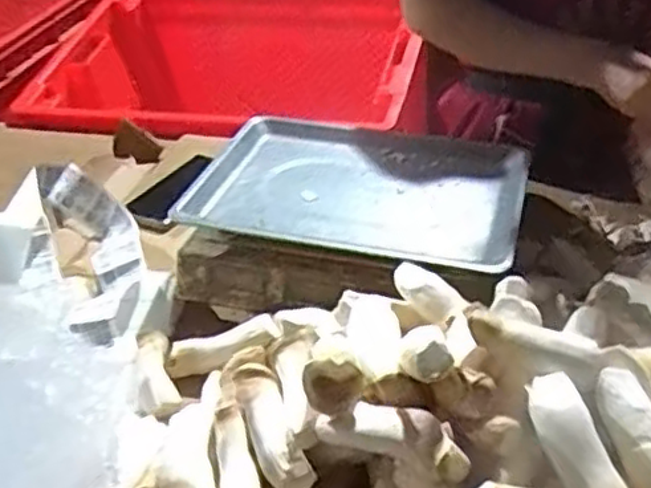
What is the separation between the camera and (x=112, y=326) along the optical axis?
738mm

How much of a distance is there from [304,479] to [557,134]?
58.0cm

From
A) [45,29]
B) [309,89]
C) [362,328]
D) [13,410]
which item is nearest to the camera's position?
[13,410]

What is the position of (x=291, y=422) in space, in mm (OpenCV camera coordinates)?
(-24, 127, 585)

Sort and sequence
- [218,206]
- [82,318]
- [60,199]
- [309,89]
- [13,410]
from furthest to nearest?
1. [309,89]
2. [60,199]
3. [218,206]
4. [82,318]
5. [13,410]

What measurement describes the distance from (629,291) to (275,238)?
12.89 inches

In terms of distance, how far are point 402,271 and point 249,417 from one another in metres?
0.19

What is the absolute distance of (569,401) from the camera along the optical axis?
1.718ft

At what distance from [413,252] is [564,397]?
0.25 meters

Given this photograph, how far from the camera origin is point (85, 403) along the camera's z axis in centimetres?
53.2

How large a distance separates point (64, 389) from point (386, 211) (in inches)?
15.22

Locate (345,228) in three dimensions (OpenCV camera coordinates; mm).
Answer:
(20, -16, 801)

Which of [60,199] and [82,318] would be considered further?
[60,199]

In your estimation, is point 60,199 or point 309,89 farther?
point 309,89

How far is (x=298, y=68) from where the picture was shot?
5.525 ft

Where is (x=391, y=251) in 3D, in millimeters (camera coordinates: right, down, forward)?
(63, 7, 755)

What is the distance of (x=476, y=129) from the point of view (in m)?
1.07

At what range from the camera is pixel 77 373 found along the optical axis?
548 millimetres

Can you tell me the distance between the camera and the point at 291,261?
778mm

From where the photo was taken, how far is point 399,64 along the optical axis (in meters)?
1.18

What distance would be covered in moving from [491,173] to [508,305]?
1.017 feet

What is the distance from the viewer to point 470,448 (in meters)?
0.57

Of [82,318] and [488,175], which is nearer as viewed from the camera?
[82,318]
